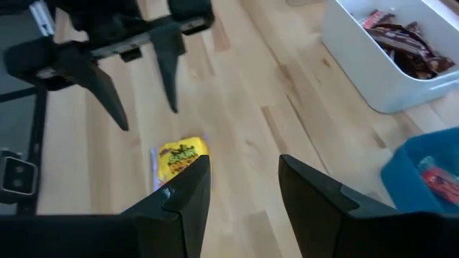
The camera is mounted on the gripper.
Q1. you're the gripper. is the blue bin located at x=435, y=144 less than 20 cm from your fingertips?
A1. no

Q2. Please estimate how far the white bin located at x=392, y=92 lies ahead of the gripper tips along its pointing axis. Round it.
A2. 18 cm

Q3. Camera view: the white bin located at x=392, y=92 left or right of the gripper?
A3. right

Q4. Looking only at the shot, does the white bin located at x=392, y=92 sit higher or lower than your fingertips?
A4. higher

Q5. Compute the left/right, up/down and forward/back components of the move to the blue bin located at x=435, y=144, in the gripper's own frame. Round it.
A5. right 22 cm, then down 5 cm, then forward 14 cm

